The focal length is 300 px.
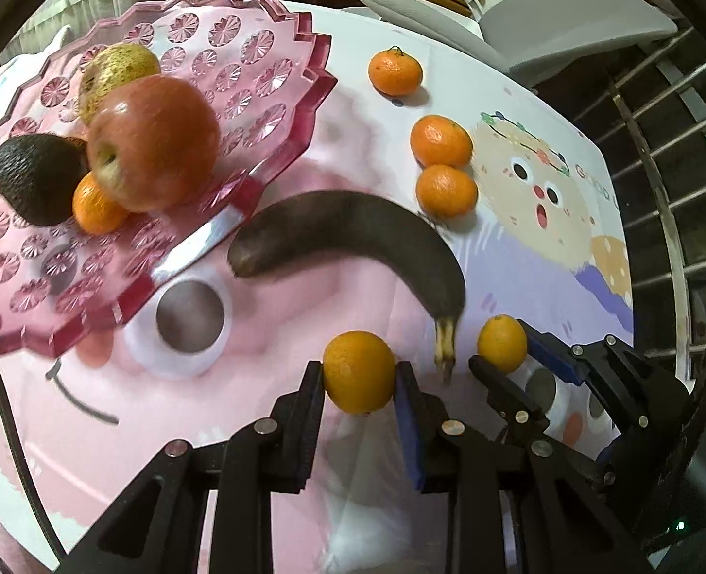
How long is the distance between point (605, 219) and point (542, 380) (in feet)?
0.784

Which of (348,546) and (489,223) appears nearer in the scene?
(348,546)

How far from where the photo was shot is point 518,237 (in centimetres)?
21.0

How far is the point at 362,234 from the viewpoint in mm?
155

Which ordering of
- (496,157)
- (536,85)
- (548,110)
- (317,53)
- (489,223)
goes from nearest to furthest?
(317,53) < (489,223) < (496,157) < (548,110) < (536,85)

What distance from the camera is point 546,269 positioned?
212 mm

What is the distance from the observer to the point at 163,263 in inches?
3.42

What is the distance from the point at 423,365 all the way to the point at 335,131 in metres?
0.166

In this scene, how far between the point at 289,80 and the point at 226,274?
0.112 m

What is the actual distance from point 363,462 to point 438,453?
0.315 feet

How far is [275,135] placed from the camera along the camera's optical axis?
116mm

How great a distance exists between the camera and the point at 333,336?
161 mm

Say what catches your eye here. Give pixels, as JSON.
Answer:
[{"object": "scalloped pink glass dish", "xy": [278, 86]}]

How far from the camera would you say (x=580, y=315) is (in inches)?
8.41

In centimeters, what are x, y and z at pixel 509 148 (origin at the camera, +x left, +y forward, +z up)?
(-14.9, 23.6, 13.3)

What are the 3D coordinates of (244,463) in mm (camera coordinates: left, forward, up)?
(27, 62, -44)

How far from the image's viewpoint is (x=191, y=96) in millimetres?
99

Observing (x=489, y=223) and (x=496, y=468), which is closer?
(x=496, y=468)
